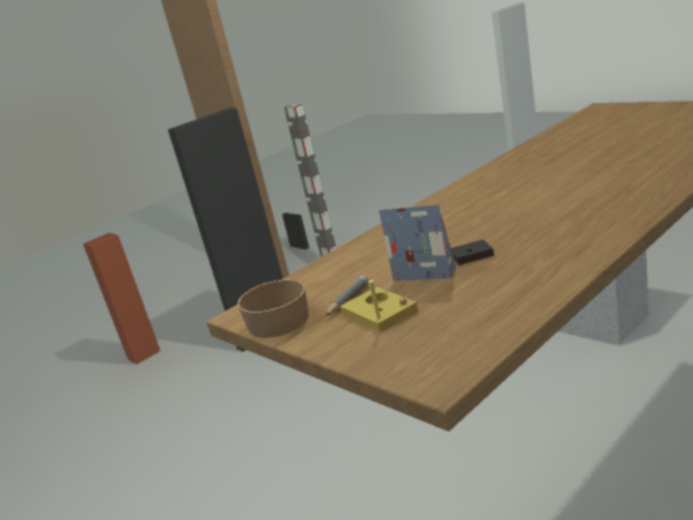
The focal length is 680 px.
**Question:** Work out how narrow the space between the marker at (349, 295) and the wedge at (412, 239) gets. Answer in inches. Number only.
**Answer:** 1.6

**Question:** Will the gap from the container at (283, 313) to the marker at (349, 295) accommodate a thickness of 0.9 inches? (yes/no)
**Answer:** yes

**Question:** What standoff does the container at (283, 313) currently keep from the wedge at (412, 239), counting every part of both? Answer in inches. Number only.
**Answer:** 6.0

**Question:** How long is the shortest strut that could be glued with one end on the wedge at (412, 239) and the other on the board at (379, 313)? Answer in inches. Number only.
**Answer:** 2.1

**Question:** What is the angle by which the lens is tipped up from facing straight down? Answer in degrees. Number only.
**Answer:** 68

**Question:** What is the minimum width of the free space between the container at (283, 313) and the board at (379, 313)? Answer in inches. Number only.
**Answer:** 2.2

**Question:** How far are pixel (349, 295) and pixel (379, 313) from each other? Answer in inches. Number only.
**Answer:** 4.4

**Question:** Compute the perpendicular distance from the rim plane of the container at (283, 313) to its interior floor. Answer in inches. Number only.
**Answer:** 1.8

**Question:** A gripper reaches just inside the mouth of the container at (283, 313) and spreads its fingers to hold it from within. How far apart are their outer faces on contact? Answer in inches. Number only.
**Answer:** 4.1

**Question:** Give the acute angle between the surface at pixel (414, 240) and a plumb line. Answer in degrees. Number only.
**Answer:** 0

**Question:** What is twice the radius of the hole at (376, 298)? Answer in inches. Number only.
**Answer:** 1.5

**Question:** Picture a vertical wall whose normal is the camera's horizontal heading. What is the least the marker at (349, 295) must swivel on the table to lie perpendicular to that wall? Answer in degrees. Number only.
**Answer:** 36

